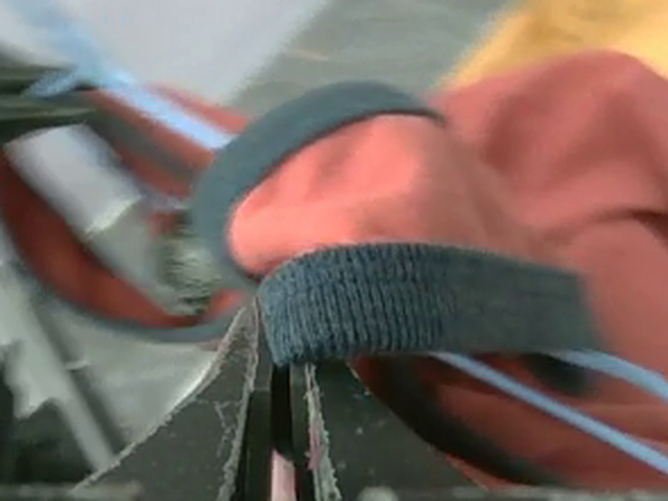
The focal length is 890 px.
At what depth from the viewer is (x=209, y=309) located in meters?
0.312

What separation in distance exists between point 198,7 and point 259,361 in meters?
0.777

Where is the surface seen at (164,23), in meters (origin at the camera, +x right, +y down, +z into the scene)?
(-0.162, -0.217, 0.831)

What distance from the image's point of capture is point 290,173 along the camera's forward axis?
0.558 feet

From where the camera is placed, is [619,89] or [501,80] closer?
[619,89]

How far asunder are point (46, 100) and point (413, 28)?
1.592 feet

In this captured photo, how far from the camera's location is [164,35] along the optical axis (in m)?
0.837

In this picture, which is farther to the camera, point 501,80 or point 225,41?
point 225,41

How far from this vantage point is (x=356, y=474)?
8.2 centimetres

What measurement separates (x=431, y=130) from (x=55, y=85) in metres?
0.165

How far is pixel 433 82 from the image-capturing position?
0.679 metres

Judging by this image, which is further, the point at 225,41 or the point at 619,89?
the point at 225,41

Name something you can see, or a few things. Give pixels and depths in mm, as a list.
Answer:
- navy trim strap [426, 304]: 130 mm
- red cloth [574, 164]: 374 mm

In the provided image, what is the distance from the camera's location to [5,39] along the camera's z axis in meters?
0.754

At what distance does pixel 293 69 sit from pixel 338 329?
68.7 centimetres

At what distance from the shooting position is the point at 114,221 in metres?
0.807

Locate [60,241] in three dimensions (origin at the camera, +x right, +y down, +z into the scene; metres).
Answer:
(-0.104, -0.004, 0.332)

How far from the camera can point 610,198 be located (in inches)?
14.36
